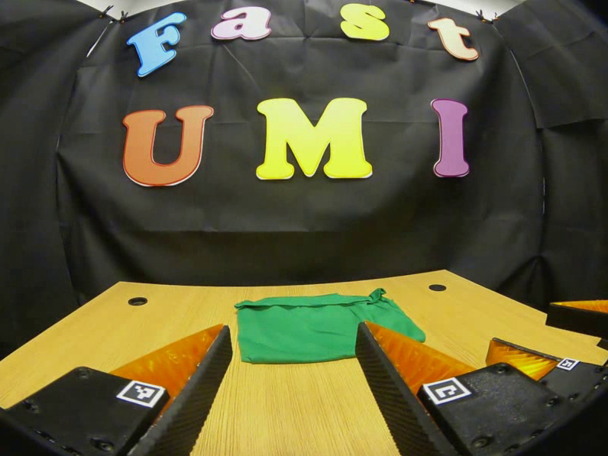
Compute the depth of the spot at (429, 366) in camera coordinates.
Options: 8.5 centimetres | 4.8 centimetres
8.5 centimetres
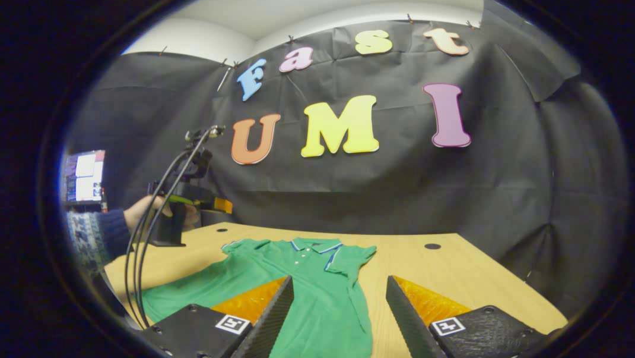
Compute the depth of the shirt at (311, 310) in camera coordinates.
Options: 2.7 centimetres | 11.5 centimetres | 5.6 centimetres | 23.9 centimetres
23.9 centimetres
